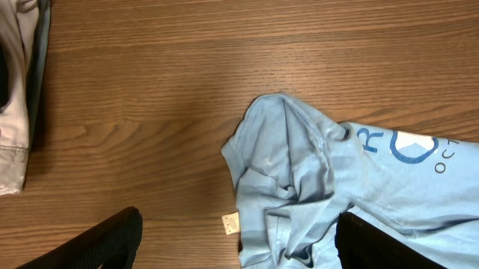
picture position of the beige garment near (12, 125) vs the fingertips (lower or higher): Higher.
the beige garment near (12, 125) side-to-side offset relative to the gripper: 0.22m left.
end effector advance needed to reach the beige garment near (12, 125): 0.14m.
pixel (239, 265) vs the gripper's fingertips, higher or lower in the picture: Lower.
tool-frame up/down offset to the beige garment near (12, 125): 0.02m down.
